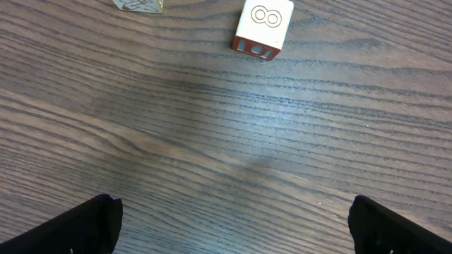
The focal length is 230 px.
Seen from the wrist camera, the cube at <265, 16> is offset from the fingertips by 2.5 cm to the right.
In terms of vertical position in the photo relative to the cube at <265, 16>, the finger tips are further down.
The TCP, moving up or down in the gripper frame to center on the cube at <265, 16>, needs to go 7.2 cm up.
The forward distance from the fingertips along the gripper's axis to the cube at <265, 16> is 8.7 cm.
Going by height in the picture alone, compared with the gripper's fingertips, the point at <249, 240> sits lower.
